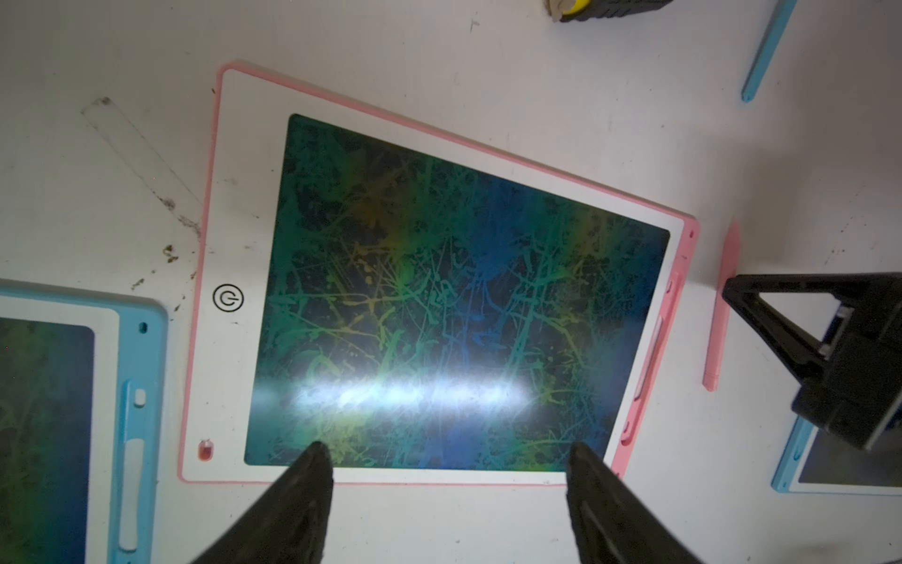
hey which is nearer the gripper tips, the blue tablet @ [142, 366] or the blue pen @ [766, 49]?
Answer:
blue tablet
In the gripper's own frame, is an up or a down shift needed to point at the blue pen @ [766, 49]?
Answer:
up
